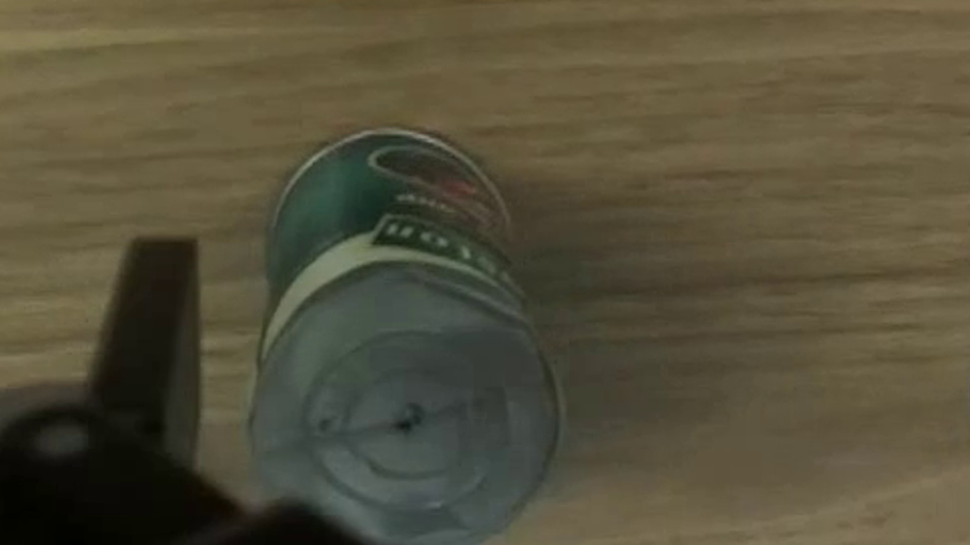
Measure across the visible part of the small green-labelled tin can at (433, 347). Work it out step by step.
Actual size ≈ 4.0 cm
Edge pixels: (261, 329), (546, 359)
Size in pixels = √((546 - 261)² + (359 - 329)²) = 287 px
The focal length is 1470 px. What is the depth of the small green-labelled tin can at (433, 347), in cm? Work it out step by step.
Distance from the camera = focal length × actual size / size in pixels = 1470 × 4.0 / 287 = 20.5 cm
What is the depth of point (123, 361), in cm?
12.9
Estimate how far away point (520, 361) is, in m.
0.20
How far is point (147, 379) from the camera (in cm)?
12.6
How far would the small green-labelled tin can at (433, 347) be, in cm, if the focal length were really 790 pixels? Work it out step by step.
Distance from the camera = focal length × actual size / size in pixels = 790 × 4.0 / 287 = 11.0 cm
